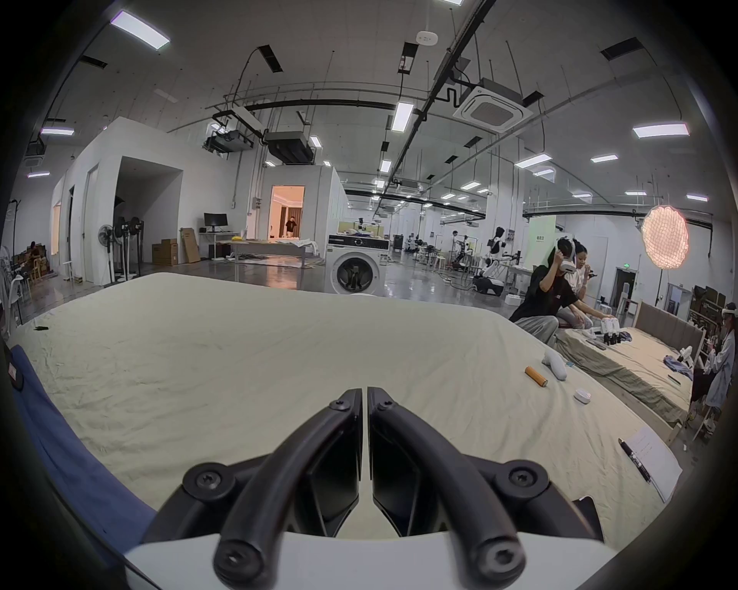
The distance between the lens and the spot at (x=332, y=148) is 25 ft.
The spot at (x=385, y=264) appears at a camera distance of 7 ft.
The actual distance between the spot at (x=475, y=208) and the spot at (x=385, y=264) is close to 25 ft.
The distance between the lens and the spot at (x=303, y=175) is 20 ft.
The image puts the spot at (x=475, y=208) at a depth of 25 ft.
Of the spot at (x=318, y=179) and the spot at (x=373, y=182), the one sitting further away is the spot at (x=373, y=182).
